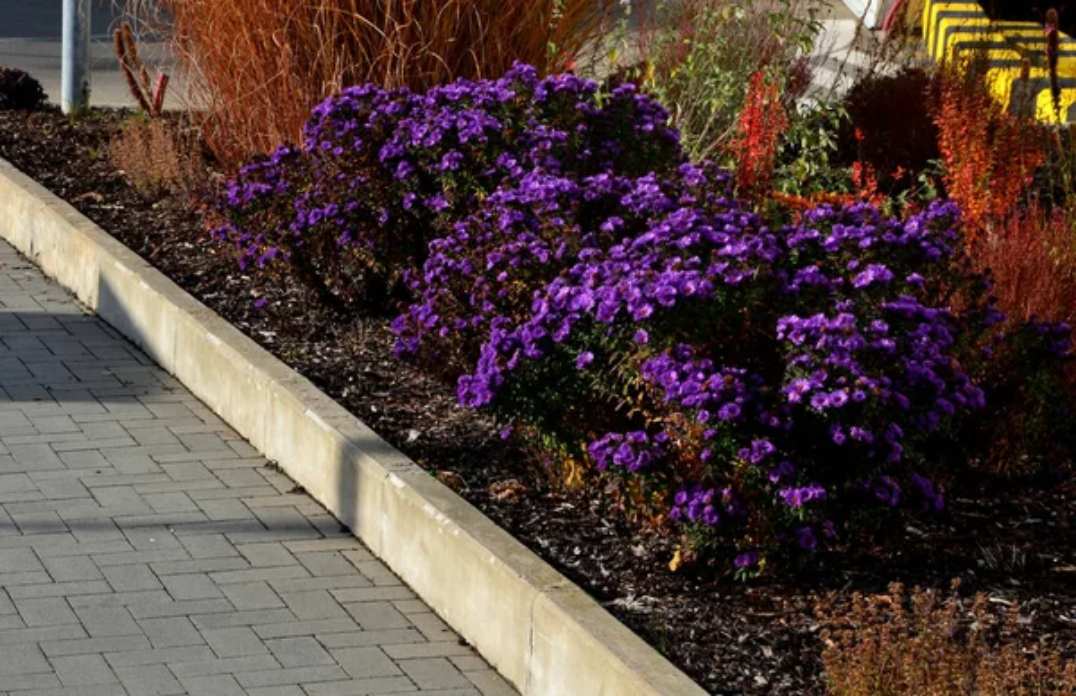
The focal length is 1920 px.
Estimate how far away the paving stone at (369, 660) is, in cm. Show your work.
Edges: (330, 651), (400, 673)
Actual size: about 20.2 cm
Size in pixels = sqrt((400 - 330)^2 + (673 - 651)^2) = 73 px
Depth = focal length * actual size / size in pixels = 1920 * 20.2 / 73 = 531.3 cm
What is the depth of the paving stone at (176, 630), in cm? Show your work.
Edges: (139, 621), (205, 643)
Actual size: about 19.7 cm
Size in pixels = sqrt((205 - 139)^2 + (643 - 621)^2) = 70 px
Depth = focal length * actual size / size in pixels = 1920 * 19.7 / 70 = 540.3 cm
